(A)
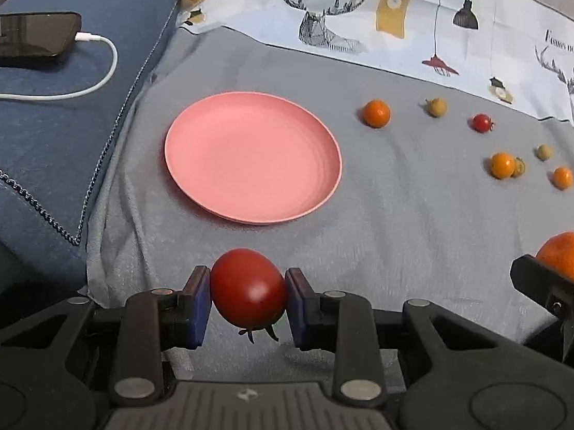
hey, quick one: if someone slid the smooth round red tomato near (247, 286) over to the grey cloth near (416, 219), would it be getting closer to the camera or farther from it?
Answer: Farther
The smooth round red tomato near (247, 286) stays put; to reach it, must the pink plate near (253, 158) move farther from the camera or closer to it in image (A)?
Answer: Closer
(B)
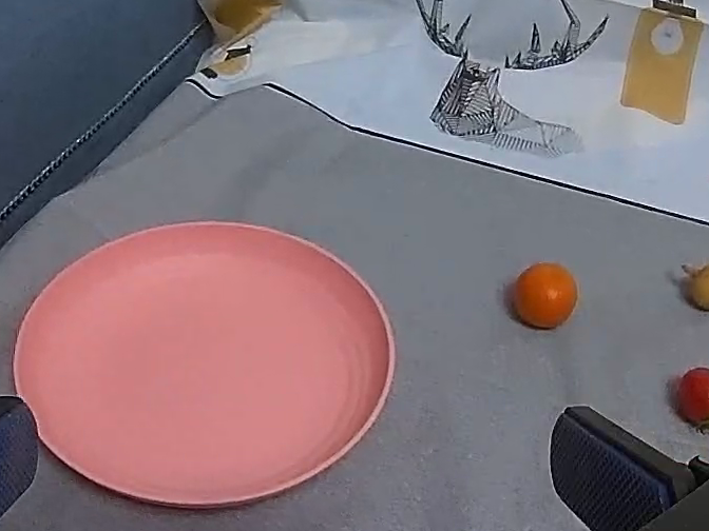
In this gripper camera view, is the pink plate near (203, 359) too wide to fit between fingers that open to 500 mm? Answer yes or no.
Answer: No
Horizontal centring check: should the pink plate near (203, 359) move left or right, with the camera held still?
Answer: Right
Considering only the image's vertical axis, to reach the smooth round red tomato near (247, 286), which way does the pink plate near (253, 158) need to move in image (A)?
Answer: Down
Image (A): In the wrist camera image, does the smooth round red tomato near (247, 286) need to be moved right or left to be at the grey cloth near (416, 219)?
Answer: Right
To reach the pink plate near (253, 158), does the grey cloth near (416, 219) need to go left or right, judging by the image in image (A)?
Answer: Left
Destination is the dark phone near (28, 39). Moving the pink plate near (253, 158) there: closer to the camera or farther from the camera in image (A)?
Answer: Closer
